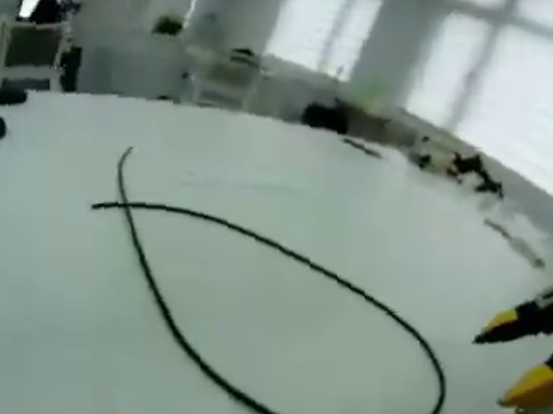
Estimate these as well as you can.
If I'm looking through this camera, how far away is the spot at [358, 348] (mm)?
342 millimetres
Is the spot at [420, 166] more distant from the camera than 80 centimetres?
Yep
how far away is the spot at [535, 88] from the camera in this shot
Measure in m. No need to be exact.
1.82 metres
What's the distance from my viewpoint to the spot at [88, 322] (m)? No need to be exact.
0.29 metres
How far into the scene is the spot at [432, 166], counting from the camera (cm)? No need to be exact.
124 centimetres
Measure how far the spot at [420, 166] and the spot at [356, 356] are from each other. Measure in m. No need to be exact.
1.02 metres
